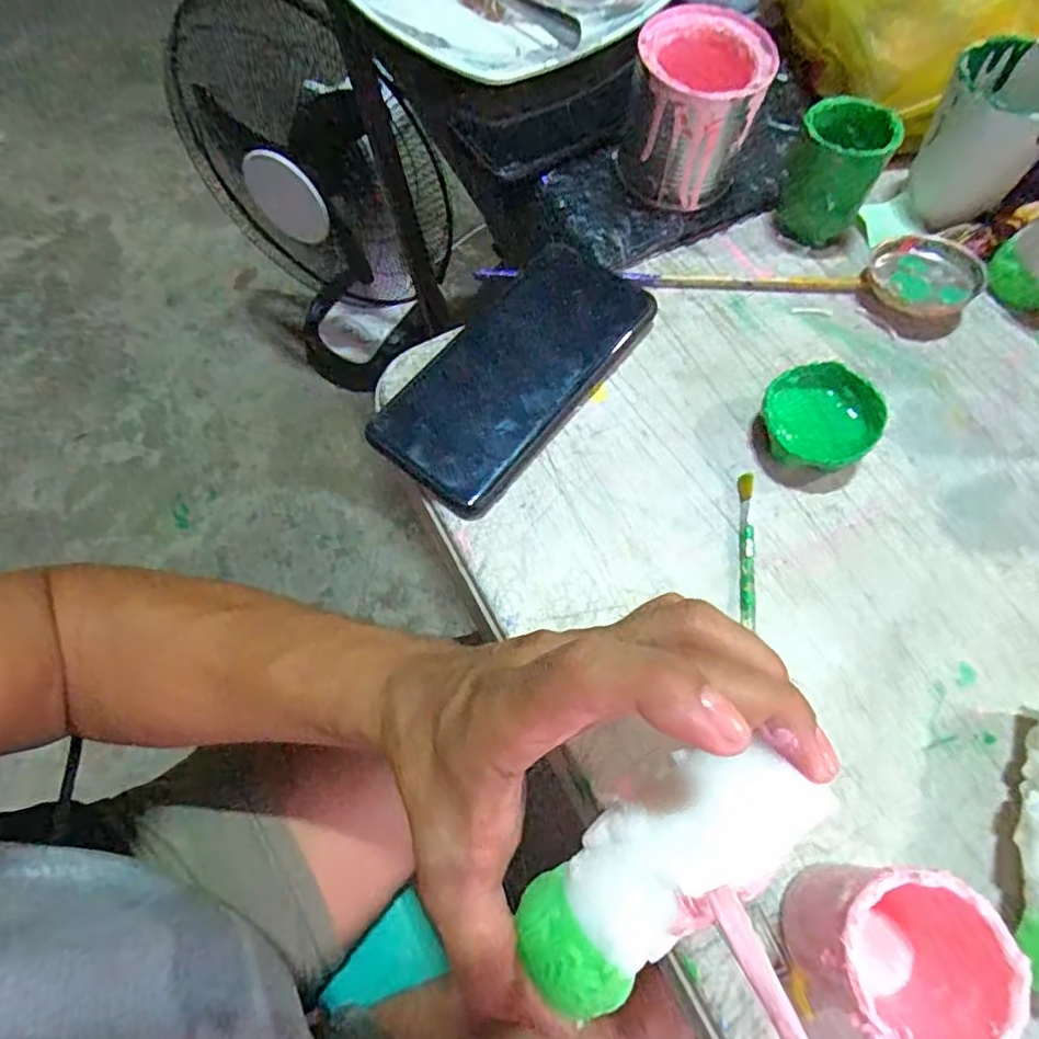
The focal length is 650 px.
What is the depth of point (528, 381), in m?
0.336
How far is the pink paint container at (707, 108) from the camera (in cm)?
36.3
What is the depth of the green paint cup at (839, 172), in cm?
36.3
